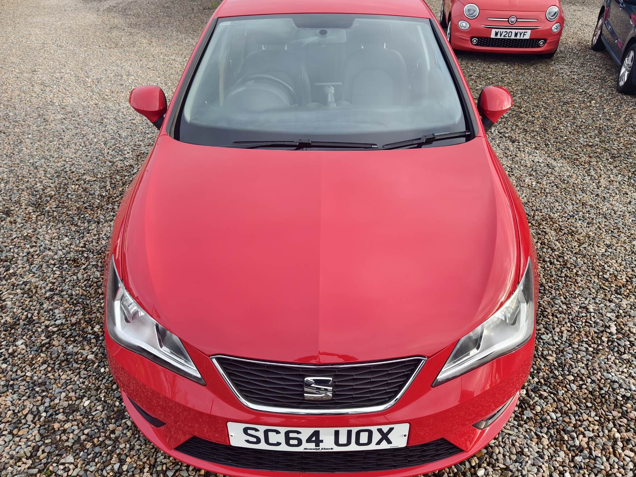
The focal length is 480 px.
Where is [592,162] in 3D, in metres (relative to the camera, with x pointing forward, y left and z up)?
(4.50, -2.63, 0.73)

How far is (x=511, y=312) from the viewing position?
1750 mm

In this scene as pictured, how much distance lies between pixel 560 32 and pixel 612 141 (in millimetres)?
2697

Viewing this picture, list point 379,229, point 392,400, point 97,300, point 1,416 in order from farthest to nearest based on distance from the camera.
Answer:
point 97,300, point 1,416, point 379,229, point 392,400

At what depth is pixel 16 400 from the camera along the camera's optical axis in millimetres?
2381

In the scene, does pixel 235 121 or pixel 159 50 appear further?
pixel 159 50

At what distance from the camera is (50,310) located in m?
2.91

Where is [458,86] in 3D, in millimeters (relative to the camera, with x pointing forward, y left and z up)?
(2568, -767, 830)

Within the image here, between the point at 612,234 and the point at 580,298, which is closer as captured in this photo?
the point at 580,298

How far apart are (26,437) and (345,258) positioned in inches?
67.6

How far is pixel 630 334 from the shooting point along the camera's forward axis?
2716mm

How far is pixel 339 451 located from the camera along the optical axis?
1.67m

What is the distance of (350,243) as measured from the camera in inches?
71.6

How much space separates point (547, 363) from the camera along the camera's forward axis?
2558 mm

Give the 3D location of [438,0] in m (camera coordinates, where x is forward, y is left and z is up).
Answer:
(10.92, -2.80, 5.52)

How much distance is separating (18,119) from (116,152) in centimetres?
176

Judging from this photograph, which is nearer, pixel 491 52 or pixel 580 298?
pixel 580 298

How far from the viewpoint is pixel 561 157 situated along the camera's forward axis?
15.1 ft

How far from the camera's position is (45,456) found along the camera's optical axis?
213 cm

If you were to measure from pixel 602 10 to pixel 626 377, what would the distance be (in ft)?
22.9

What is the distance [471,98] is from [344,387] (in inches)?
67.9

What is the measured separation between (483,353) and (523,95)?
5177mm

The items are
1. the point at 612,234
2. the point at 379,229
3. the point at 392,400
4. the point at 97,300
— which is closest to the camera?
the point at 392,400
